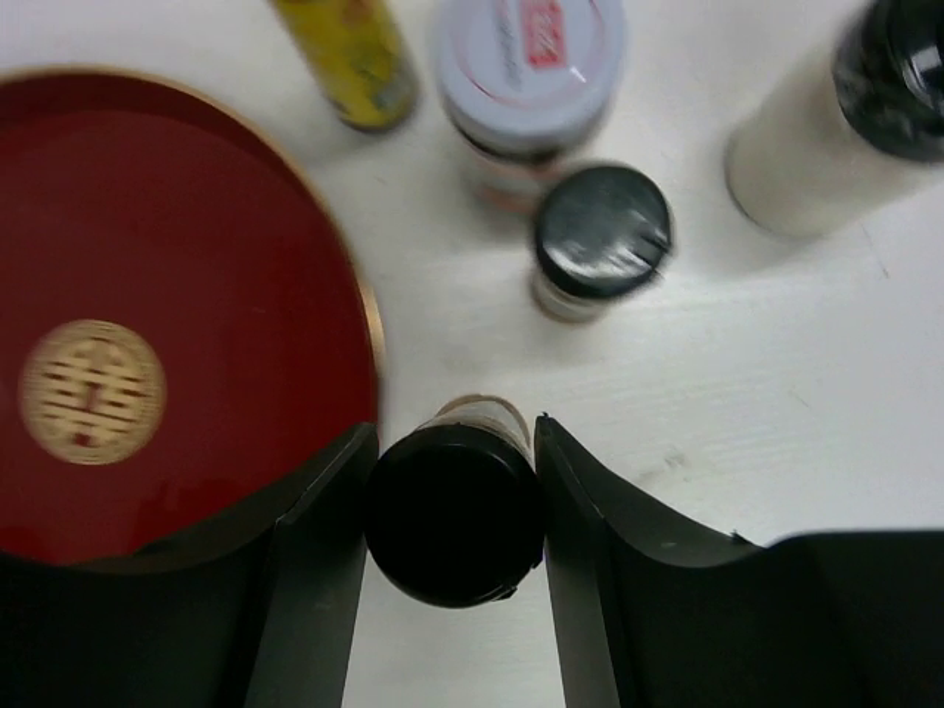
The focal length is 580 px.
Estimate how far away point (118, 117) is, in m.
0.283
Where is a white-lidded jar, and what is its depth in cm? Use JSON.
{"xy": [528, 70], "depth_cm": 17.8}
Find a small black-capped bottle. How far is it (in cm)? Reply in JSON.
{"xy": [453, 530], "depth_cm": 11.5}
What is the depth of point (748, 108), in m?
0.265
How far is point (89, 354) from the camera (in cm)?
28.2
